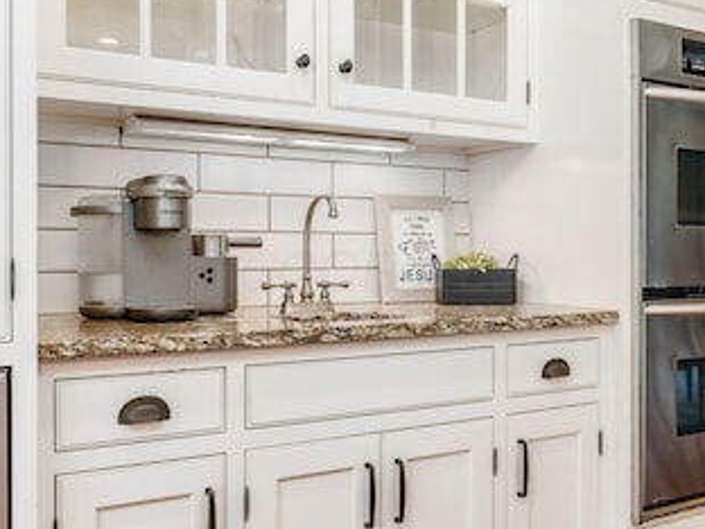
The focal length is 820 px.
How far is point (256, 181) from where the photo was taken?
2351 millimetres

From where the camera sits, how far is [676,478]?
7.32ft

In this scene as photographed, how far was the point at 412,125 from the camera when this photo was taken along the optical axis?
7.36 ft

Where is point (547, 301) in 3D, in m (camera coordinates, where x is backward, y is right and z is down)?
(-2.38, 0.57, 0.11)

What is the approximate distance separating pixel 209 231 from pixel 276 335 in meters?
0.67

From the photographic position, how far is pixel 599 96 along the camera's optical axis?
2.18 meters

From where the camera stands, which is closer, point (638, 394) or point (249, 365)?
point (249, 365)

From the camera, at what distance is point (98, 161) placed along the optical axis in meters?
2.15

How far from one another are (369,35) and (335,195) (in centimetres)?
50

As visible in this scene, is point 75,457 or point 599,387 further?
point 599,387

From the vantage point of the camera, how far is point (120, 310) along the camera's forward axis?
1877 millimetres

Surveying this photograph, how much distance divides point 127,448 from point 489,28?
62.1 inches

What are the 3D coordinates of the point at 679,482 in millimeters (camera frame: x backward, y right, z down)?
(-2234, 907, 605)

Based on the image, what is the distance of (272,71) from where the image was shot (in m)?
2.05

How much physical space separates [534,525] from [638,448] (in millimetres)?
361

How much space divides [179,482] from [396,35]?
4.30 ft

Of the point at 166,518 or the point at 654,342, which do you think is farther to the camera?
the point at 654,342

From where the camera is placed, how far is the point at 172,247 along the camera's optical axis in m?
1.87

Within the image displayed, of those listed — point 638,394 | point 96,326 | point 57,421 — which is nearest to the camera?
point 57,421

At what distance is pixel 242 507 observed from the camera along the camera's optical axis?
5.50 feet

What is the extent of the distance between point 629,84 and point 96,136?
1400 mm

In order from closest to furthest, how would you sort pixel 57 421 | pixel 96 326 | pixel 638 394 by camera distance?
pixel 57 421 → pixel 96 326 → pixel 638 394

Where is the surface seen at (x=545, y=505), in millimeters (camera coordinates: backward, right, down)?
(-2081, 497, 618)
